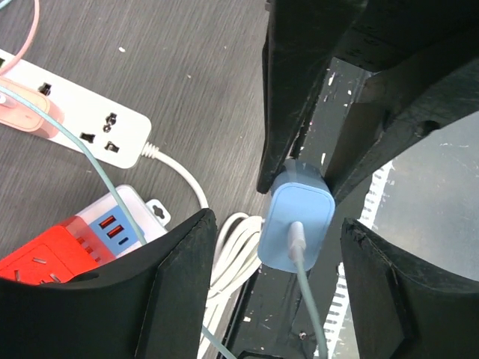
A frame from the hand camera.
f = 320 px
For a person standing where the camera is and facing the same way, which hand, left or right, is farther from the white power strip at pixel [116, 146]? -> Right.
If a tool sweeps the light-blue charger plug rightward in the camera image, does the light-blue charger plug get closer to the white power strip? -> No.
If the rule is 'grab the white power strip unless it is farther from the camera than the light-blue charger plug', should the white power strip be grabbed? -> No.
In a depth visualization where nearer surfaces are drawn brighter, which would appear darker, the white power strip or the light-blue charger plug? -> The white power strip.
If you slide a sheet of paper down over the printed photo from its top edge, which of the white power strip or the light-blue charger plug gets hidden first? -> The white power strip.
